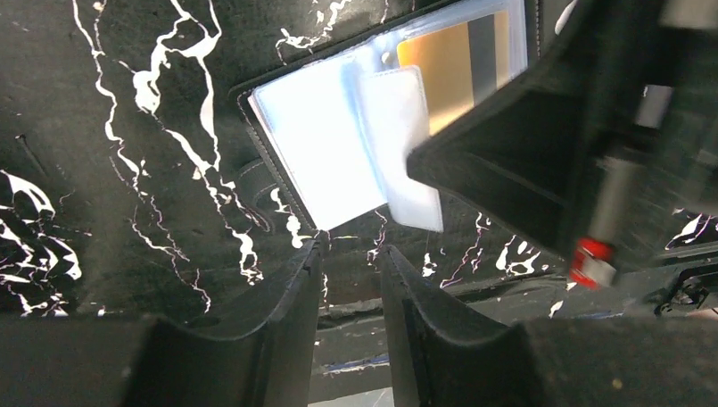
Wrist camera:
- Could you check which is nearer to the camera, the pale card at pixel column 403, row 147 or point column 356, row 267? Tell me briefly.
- The pale card at pixel column 403, row 147, by the look of it.
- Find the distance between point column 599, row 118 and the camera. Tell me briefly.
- It's 10.5cm away.
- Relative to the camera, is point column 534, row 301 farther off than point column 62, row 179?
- Yes.
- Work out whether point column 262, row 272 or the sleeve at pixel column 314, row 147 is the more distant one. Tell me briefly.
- I think point column 262, row 272.
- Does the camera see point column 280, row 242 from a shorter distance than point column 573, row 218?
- No.
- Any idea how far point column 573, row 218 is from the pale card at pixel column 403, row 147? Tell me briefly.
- ~8.4cm
